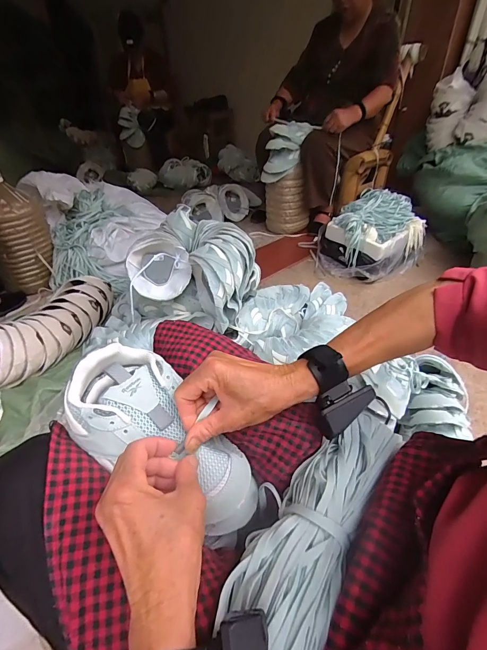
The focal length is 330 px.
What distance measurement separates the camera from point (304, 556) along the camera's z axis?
0.266 m

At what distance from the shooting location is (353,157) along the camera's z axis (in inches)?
56.86

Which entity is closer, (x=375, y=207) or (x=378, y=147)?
(x=375, y=207)

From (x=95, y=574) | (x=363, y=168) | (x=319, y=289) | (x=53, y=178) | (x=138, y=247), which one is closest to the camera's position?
(x=95, y=574)

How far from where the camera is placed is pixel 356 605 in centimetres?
23.2

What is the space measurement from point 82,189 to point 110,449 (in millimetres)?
1327

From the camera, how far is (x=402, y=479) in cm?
29.9

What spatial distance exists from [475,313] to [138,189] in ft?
7.230

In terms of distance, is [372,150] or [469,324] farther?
[372,150]

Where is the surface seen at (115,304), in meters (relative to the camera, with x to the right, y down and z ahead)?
(-0.415, -0.066, 1.073)

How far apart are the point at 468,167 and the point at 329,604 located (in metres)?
1.644

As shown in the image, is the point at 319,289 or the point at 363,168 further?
the point at 363,168

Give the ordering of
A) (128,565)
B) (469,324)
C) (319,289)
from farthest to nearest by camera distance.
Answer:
(319,289), (469,324), (128,565)

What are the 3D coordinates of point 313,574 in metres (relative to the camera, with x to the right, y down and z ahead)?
(0.054, 0.195, 0.258)

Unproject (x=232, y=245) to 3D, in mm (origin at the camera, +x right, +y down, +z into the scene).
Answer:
(-28, -209, 865)

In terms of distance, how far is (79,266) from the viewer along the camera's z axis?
45.47 inches

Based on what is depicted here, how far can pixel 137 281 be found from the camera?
0.814 m

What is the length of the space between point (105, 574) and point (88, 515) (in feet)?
0.151

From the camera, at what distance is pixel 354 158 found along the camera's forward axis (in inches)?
56.94

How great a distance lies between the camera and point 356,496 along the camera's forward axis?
30.5 cm

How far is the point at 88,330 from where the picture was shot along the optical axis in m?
0.945

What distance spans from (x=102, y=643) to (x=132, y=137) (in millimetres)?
2612

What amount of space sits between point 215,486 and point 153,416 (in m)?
0.092
